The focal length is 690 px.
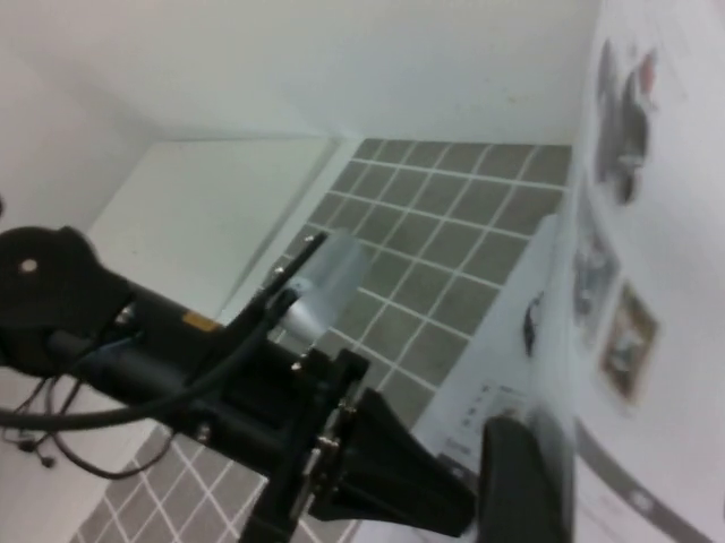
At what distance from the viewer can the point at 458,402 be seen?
40.2 centimetres

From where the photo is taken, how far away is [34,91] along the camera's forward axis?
1071mm

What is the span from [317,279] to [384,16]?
235mm

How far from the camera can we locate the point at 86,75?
1050 millimetres

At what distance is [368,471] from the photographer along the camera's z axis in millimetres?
304

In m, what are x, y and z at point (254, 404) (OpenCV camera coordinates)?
(-0.046, 0.052, 0.302)

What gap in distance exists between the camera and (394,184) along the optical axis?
1.971 feet

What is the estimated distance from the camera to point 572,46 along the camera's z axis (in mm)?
383

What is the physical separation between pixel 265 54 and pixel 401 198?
0.187 m

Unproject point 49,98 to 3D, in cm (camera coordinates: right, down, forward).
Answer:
(-48.7, -29.4, 108.6)

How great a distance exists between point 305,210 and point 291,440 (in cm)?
40.9

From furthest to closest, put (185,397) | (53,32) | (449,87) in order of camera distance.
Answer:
(53,32) > (449,87) > (185,397)

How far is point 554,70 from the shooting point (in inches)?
16.25

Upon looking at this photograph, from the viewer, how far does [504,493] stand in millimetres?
91

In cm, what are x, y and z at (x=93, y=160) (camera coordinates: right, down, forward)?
(-44.4, -21.1, 115.3)

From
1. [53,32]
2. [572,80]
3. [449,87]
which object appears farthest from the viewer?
[53,32]

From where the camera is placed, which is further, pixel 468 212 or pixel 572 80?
pixel 468 212

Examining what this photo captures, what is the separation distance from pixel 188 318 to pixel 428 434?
0.535 ft

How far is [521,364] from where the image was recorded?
14.68 inches

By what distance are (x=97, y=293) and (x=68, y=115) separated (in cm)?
90.9

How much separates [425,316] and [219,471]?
0.662ft

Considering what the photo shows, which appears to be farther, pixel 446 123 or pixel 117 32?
pixel 117 32

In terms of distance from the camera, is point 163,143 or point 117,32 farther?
point 163,143
